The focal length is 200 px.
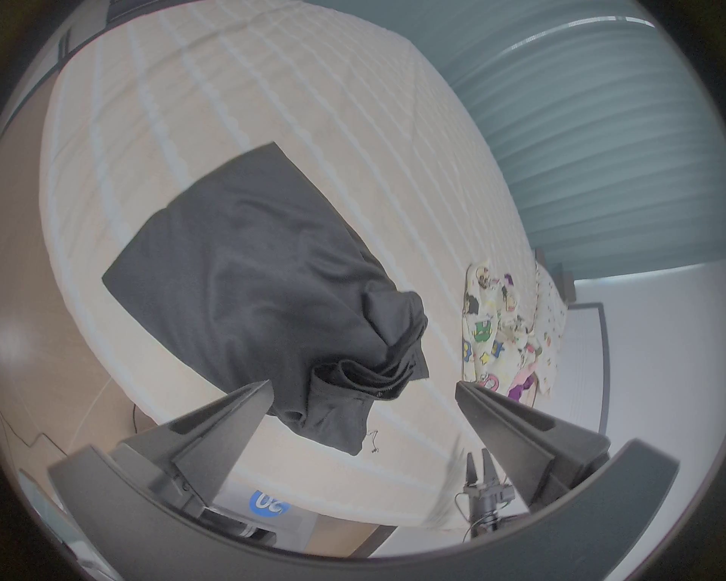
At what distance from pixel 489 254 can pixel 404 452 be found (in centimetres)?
51.6

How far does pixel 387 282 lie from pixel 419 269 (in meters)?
0.10

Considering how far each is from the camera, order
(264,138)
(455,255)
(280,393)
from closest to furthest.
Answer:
(280,393) → (264,138) → (455,255)

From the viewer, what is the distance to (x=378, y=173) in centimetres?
27.1

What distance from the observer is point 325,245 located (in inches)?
7.48

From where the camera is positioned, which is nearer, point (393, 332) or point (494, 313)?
point (393, 332)

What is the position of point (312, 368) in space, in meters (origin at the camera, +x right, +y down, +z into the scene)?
(-0.043, 0.066, 0.158)

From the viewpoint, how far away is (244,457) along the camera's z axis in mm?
137

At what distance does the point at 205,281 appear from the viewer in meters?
0.13

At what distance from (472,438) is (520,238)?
92.9 cm

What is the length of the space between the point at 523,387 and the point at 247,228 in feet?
2.44

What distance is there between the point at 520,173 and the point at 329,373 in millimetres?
1615

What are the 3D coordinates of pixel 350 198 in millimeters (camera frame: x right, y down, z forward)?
(-16, -118, 238)

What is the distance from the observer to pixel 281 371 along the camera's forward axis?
0.15 meters

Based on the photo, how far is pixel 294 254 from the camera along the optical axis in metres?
0.17

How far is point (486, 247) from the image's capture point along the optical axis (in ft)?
1.59

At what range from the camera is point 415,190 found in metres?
0.32

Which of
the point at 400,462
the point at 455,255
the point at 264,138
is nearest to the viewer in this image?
the point at 264,138

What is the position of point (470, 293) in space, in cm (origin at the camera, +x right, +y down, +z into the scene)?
(21.5, 0.6, 36.4)

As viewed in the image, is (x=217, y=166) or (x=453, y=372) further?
(x=453, y=372)

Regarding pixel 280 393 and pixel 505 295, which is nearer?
pixel 280 393

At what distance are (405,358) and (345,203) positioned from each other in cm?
19.4

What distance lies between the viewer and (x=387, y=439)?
236mm
